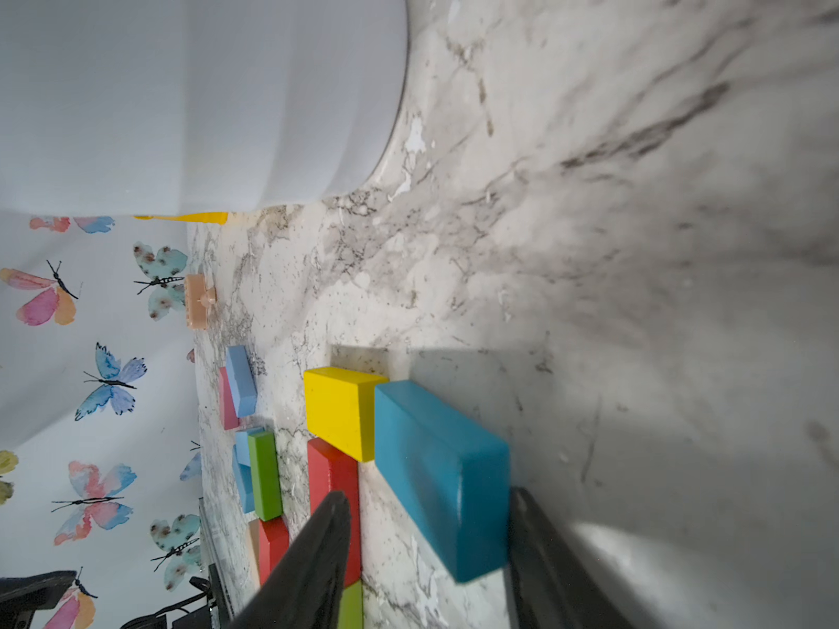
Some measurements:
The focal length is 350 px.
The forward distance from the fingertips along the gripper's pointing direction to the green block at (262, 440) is 14.8 cm.
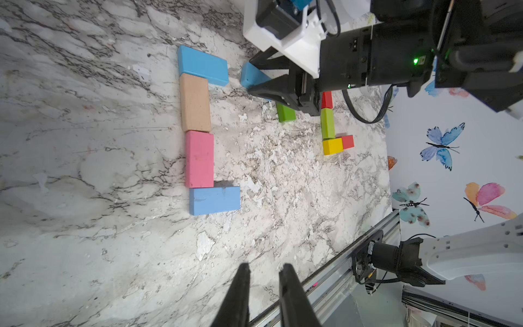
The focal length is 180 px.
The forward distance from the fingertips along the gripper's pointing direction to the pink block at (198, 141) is 13.8 cm.
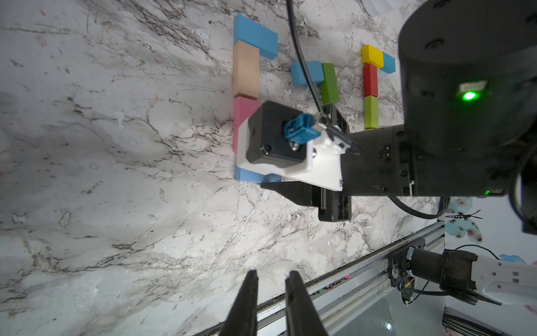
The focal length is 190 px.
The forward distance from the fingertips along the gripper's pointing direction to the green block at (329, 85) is 27.0 cm.
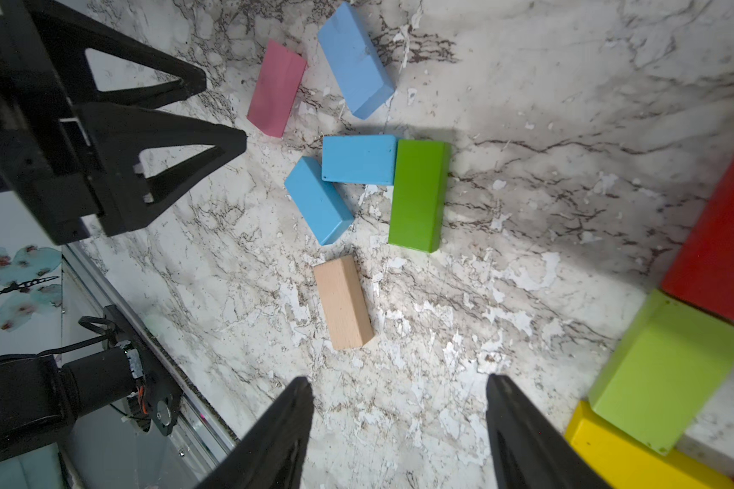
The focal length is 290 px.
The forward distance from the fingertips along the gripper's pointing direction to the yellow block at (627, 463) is 1.1 cm.
